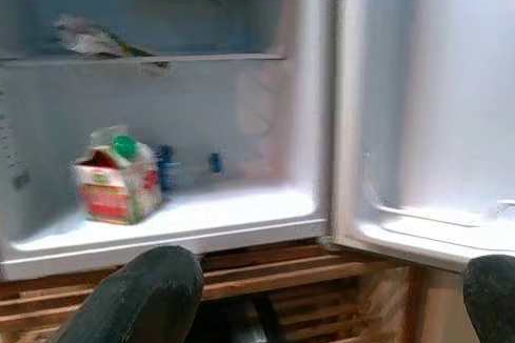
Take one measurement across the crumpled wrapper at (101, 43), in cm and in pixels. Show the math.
Actual size ≈ 3.3 cm
Endpoints: (96, 56), (108, 29)
Apparent size = √((108 - 96)² + (56 - 29)²) = 30 px
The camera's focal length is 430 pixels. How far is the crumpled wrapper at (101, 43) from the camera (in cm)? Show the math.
Depth = focal length · actual size / apparent size = 430 · 3.3 / 30 = 47.3 cm
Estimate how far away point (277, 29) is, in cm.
60.4
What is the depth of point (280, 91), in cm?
62.4
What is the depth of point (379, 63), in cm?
37.7
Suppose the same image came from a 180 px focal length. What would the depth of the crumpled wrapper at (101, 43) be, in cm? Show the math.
Depth = focal length · actual size / apparent size = 180 · 3.3 / 30 = 19.8 cm
